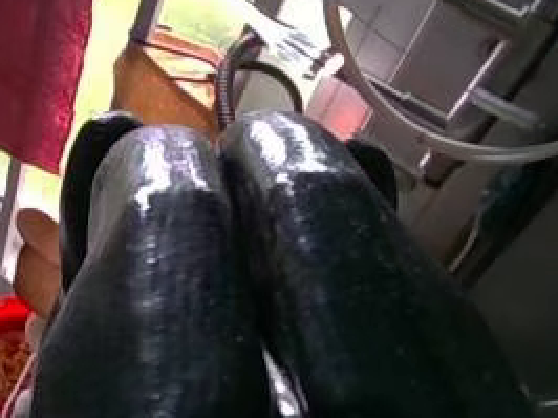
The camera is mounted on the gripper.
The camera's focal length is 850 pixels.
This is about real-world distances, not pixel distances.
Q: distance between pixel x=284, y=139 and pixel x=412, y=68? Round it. 23 in
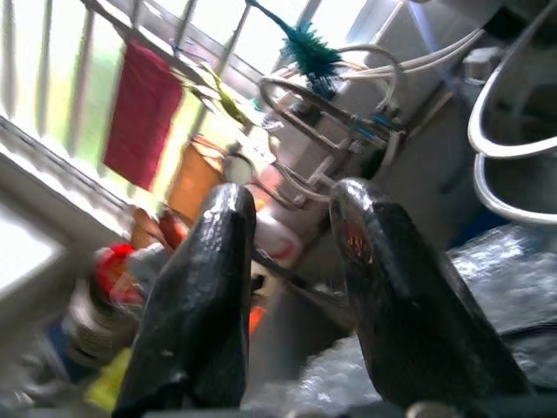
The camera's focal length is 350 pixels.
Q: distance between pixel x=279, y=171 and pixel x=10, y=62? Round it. 30 in
